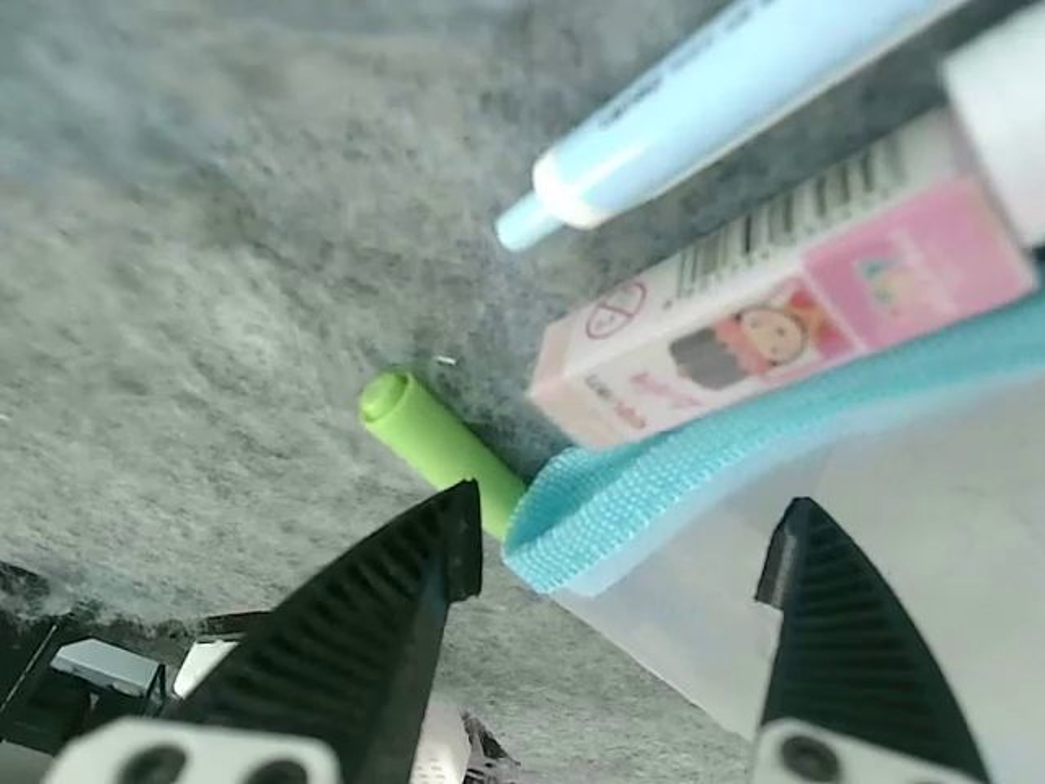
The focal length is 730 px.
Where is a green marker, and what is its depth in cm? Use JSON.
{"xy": [428, 438], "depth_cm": 12.0}
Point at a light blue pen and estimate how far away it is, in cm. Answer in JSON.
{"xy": [719, 90], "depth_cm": 7.4}
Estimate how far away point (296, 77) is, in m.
0.086
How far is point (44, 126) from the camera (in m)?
0.098
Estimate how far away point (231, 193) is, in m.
0.100
